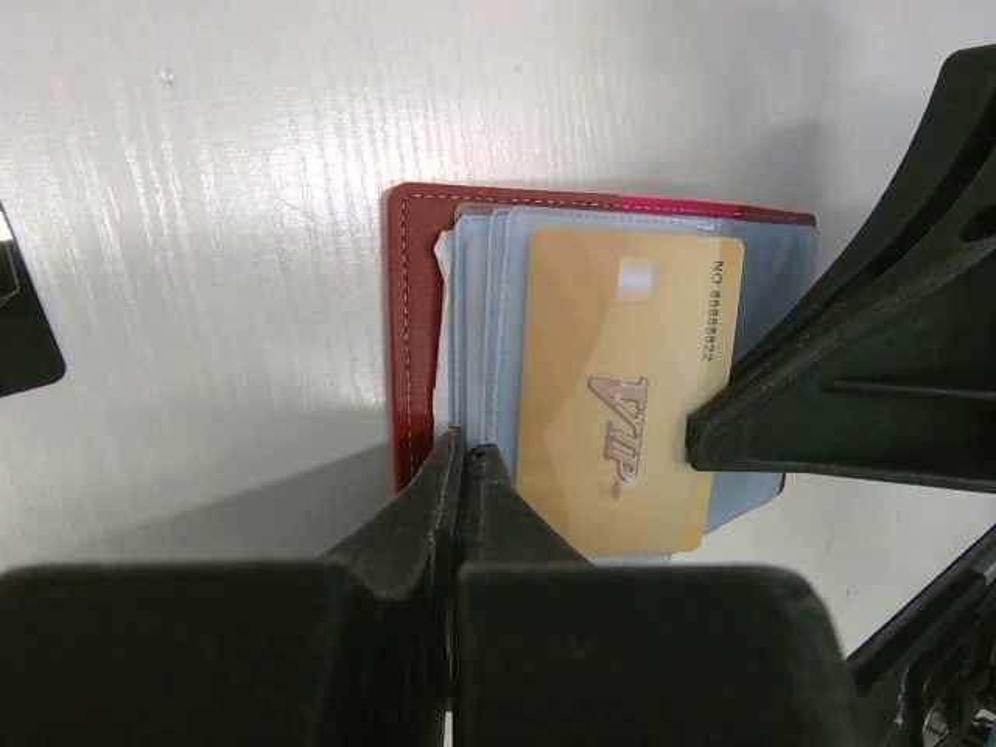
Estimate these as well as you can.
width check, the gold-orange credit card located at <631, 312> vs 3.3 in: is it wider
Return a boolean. False
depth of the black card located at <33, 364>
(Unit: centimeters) Around 10.5 cm.
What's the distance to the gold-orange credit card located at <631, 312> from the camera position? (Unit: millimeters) 145 mm or so.
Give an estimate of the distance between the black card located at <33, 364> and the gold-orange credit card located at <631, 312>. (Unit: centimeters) Roughly 12.0 cm in a straight line.
